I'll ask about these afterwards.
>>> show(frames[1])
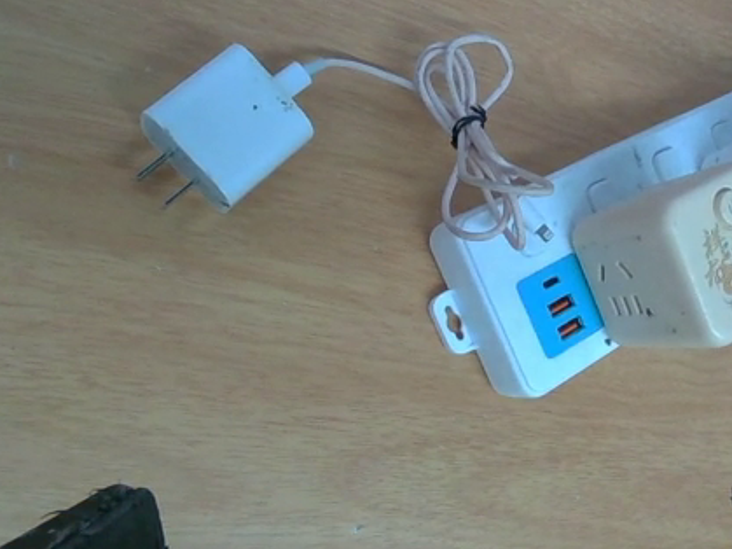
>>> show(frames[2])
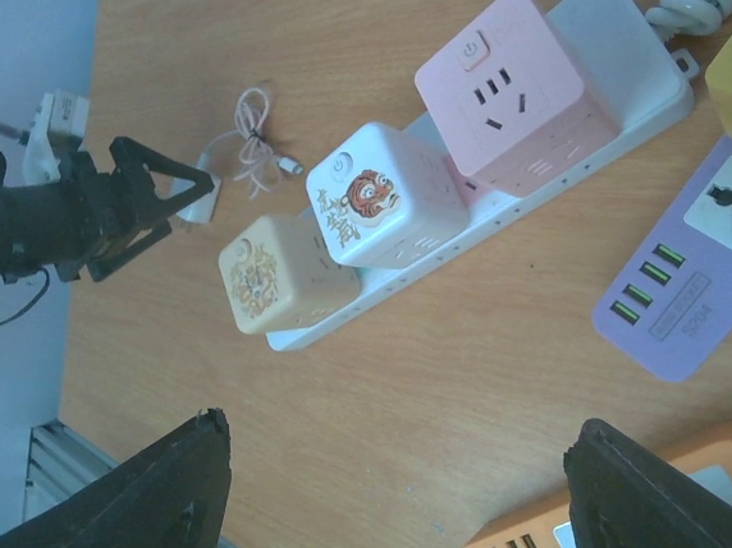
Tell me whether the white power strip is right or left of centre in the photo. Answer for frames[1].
right
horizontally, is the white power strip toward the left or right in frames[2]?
right
